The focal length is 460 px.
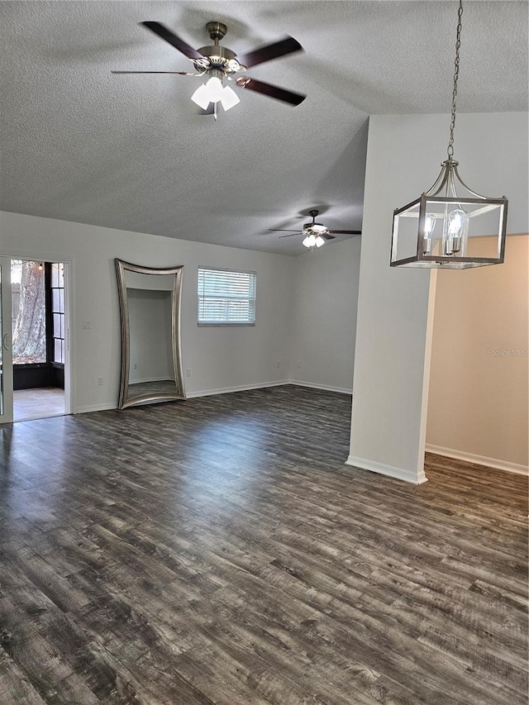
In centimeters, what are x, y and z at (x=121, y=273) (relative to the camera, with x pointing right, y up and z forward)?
(-194, 106, 623)

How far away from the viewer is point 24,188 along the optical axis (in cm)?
473

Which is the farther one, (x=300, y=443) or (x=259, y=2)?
(x=300, y=443)

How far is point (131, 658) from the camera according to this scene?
1.90m

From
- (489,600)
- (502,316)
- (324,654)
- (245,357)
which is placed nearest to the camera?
(324,654)

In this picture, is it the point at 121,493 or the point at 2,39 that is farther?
the point at 121,493

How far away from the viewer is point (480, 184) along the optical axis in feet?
12.0

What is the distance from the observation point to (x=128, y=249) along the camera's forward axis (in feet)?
21.0

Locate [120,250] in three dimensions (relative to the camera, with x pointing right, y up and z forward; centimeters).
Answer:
(-197, 140, 630)

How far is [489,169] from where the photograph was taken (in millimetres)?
3615

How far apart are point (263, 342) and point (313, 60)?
580 centimetres

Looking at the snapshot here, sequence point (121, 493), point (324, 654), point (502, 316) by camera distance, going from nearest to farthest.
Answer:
point (324, 654)
point (121, 493)
point (502, 316)

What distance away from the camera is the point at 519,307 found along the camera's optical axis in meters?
4.25

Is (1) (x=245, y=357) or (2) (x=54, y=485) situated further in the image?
(1) (x=245, y=357)

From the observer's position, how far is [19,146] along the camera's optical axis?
396 cm

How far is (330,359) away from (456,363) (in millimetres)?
3979

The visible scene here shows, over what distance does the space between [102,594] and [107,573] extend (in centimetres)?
19

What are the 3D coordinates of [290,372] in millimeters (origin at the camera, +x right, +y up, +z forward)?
(523, -398, 9250)

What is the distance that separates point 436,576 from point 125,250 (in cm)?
545

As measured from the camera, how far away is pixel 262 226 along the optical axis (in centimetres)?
683

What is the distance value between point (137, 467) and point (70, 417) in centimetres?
216

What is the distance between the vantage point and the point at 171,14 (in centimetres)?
267

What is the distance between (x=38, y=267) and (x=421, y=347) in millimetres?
6785
